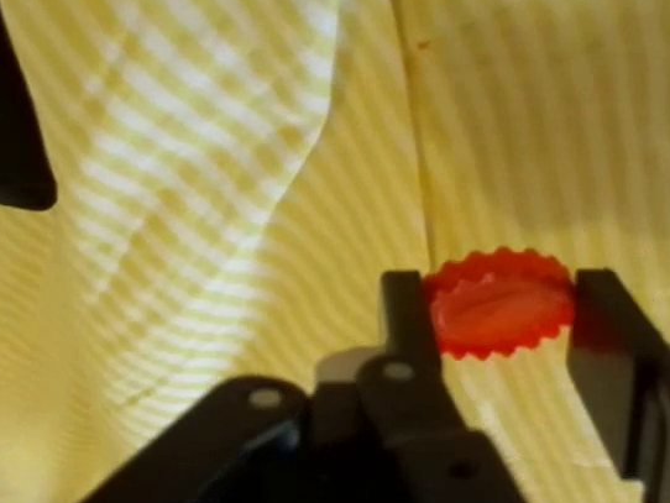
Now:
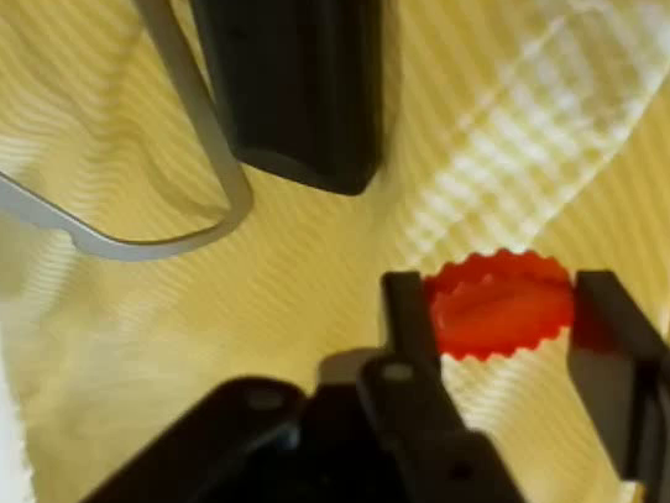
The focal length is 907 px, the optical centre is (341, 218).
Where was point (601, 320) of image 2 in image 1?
on the gripper
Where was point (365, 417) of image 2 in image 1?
on the gripper
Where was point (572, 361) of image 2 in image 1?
on the gripper
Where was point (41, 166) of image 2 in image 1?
out of view
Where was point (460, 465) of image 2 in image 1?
on the gripper
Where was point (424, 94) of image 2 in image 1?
[35, 49]
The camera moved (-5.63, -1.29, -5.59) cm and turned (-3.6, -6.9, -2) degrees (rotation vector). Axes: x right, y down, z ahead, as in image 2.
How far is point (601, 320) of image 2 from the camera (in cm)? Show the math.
In image 1: it moves with the camera, so can't triangulate
Depth by eye ≈ 15.0 cm
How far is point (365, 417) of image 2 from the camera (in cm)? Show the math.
In image 1: it moves with the camera, so can't triangulate
Depth by eye ≈ 12.0 cm
